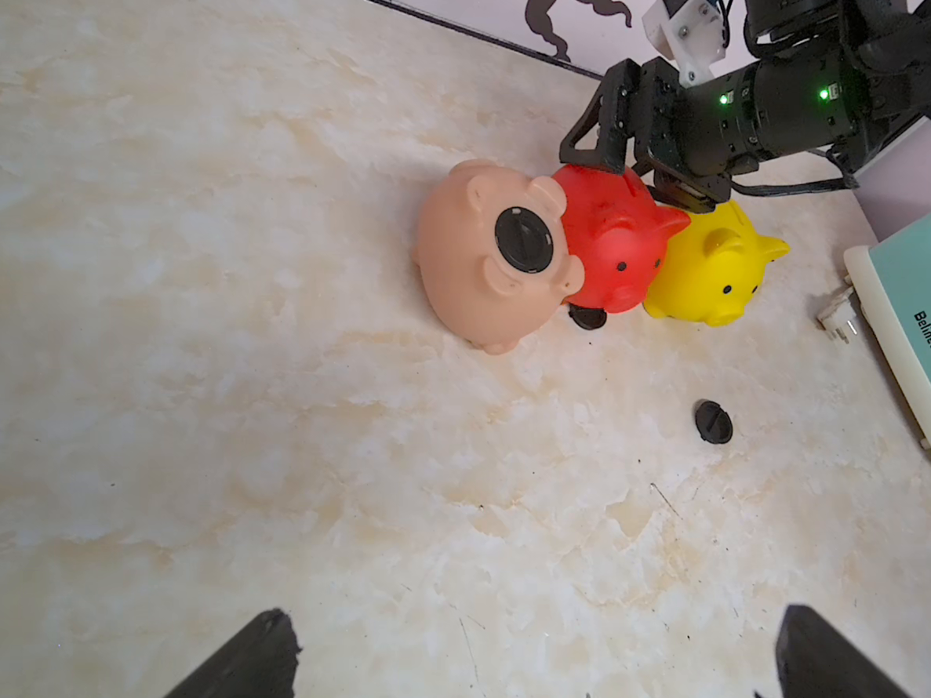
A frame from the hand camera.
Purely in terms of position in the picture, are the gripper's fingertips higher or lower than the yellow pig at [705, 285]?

lower

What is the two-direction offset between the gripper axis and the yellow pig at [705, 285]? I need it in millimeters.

147mm right / 72mm down

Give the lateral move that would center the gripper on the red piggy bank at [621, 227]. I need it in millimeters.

63mm right

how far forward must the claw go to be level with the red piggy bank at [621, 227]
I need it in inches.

11.5in

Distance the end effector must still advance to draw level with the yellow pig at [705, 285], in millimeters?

352mm

